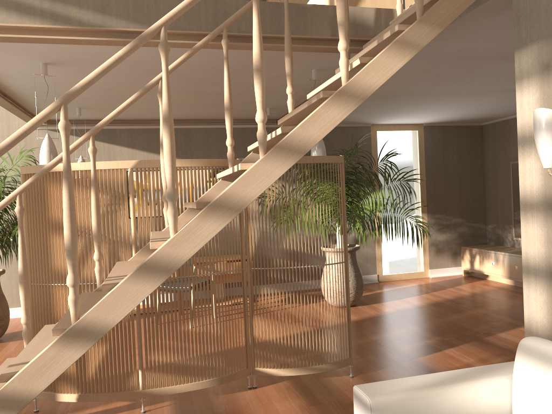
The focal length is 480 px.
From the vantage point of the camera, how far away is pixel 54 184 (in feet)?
10.2

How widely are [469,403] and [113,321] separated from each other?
1489 millimetres

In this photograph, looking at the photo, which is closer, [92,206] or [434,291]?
[92,206]

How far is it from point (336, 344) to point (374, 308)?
144 cm

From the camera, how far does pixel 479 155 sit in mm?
7711

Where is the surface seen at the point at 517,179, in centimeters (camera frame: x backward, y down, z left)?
(-703, -40, -355)

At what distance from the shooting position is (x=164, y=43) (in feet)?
6.80

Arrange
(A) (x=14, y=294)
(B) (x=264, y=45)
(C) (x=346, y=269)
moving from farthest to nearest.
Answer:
(A) (x=14, y=294), (C) (x=346, y=269), (B) (x=264, y=45)

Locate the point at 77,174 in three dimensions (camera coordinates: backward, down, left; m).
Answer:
(-3.06, -0.21, 1.27)

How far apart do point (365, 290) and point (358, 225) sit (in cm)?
146

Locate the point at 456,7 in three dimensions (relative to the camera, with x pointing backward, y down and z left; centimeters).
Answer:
(-241, -101, -91)

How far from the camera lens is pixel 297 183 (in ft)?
22.8

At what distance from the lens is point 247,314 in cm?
342

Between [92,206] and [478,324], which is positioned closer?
[92,206]

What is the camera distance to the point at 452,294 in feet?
20.3

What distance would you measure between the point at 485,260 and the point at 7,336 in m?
6.24

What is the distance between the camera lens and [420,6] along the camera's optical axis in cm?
238

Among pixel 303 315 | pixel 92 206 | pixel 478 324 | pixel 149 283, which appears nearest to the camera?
pixel 149 283

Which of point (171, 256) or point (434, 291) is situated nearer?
point (171, 256)

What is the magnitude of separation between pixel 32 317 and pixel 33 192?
83 cm

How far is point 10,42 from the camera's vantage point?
3204 millimetres

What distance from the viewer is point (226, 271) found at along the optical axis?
3.31 meters

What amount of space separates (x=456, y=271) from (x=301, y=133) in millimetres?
6197
